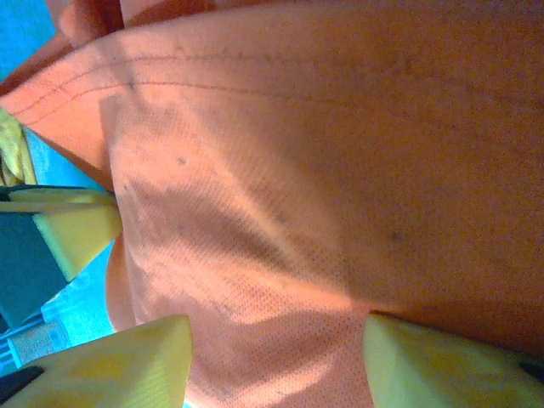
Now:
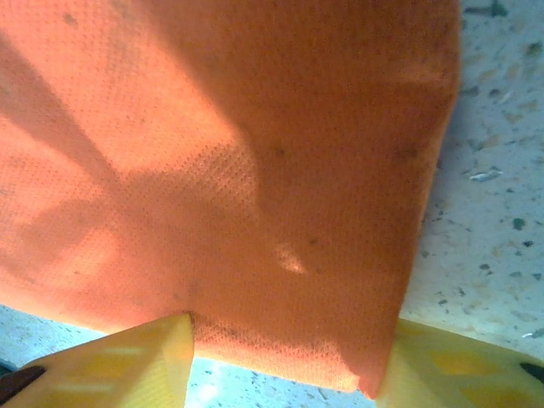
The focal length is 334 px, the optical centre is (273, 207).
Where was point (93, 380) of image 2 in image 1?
on the gripper
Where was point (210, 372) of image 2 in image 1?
out of view
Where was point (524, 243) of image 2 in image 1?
out of view
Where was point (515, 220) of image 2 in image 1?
out of view
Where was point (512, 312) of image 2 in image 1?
out of view
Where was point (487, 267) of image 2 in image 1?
out of view
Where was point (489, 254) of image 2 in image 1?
out of view
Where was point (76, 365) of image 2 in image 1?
on the gripper
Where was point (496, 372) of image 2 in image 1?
on the gripper
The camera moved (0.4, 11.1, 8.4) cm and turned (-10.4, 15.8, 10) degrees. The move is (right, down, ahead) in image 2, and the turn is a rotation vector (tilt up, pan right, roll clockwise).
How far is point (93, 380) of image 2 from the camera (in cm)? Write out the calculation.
Match in image 1: it moves with the camera, so can't triangulate
Estimated depth ≈ 6.2 cm
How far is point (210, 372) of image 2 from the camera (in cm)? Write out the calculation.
Match in image 1: out of view, so can't triangulate
Estimated depth ≈ 14.7 cm
